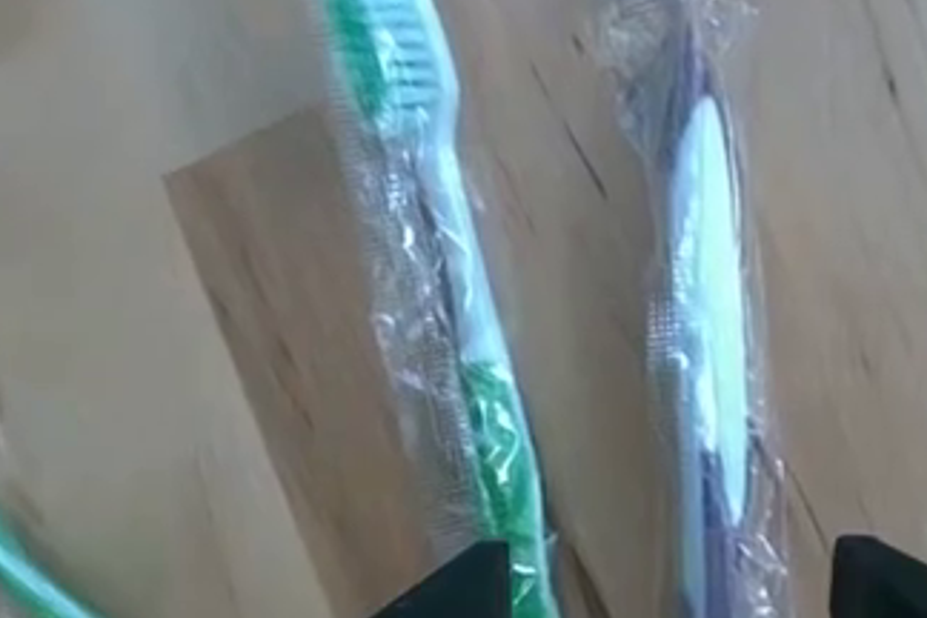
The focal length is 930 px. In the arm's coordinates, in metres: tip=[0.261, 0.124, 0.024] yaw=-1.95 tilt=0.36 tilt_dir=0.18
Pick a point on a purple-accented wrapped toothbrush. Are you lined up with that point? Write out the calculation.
Purple-accented wrapped toothbrush: at (702, 470)
Going straight down, the gripper lands at: (708, 527)
Offset right in the picture ~ -0.001 m
Offset up in the picture ~ 0.008 m
Picture right, in the arm's axes = (cos(yaw), sin(yaw)) = (cos(-1.95), sin(-1.95)) = (-0.370, -0.929)
Picture up, in the arm's axes = (-sin(yaw), cos(yaw)) = (0.929, -0.370)
Move = offset right * picture right + offset up * picture up = -0.001 * (-0.370, -0.929) + 0.008 * (0.929, -0.370) = (0.008, -0.002) m
Goal = tip + move = (0.261, 0.124) + (0.008, -0.002) = (0.269, 0.122) m
Length of the move = sqrt(0.008**2 + (-0.002)**2) = 0.008 m
Lined up (within 0.02 m)? 0.008 < 0.02, so yes
